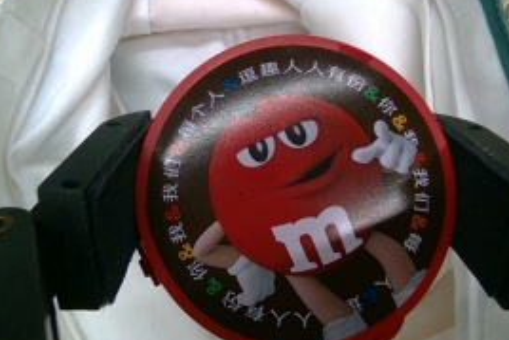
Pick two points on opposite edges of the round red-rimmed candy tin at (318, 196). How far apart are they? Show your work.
True size ≈ 5.9 cm
Edge pixels: (137, 196), (454, 196)
Size in pixels = 454 - 137 = 317 px
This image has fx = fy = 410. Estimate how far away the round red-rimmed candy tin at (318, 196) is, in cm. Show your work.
Depth = focal length · true size / size in pixels = 410 · 5.9 / 317 = 7.6 cm
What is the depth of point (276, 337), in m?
0.07
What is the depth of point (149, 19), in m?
0.24
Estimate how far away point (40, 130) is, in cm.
19.6
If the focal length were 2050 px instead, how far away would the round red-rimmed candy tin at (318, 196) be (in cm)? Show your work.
Depth = focal length · true size / size in pixels = 2050 · 5.9 / 317 = 38.2 cm
